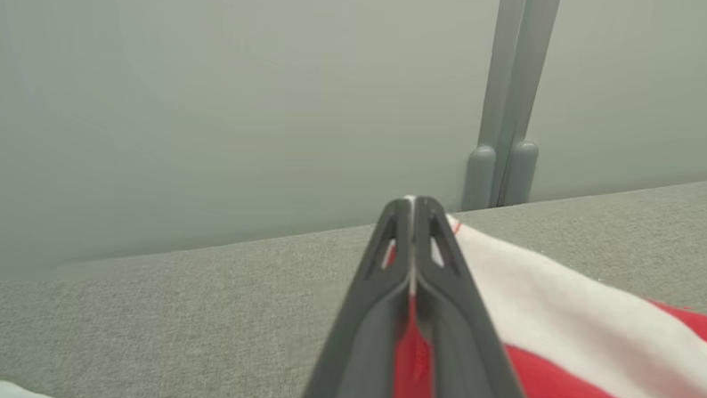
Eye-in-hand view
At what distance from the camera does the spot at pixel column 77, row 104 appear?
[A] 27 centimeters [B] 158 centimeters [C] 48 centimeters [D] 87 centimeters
C
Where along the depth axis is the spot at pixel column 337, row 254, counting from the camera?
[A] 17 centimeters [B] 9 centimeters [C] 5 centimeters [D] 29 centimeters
D
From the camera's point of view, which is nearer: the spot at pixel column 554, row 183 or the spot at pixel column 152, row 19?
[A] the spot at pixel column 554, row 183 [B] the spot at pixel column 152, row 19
B
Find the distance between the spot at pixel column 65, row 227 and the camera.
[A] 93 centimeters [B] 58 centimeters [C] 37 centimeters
B
